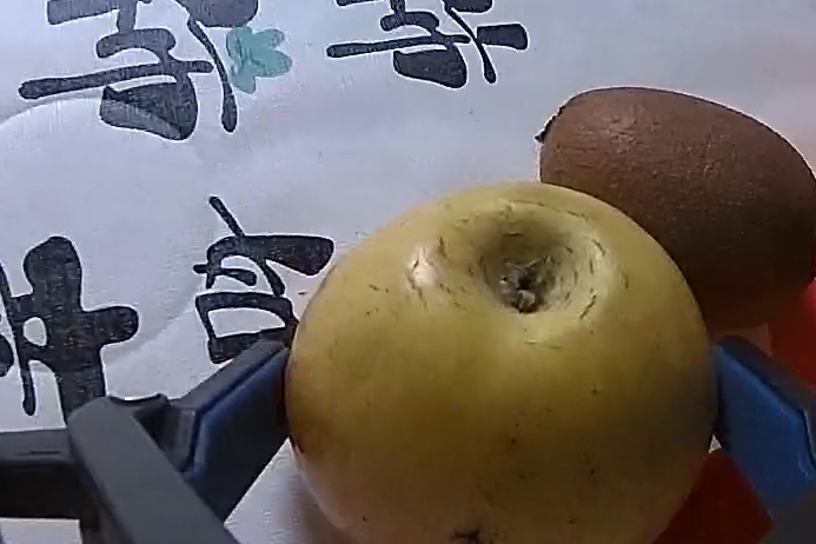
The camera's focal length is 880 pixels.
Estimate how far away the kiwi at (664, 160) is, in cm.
19.0
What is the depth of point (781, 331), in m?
0.196
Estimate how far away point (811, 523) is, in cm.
7.2
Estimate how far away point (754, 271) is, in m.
0.175
